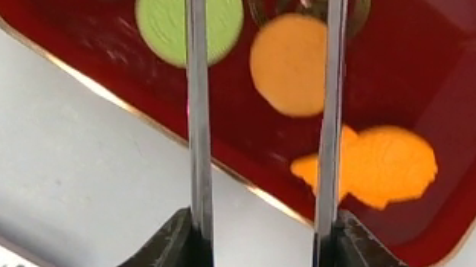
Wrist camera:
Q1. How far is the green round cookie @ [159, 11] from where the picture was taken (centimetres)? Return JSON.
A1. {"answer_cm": 24.7}

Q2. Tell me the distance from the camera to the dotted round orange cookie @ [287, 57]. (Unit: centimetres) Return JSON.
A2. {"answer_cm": 25.7}

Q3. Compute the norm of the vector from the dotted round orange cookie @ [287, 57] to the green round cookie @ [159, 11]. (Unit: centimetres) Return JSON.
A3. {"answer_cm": 5.7}

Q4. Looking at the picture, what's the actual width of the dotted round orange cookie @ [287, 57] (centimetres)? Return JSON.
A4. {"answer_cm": 3.2}

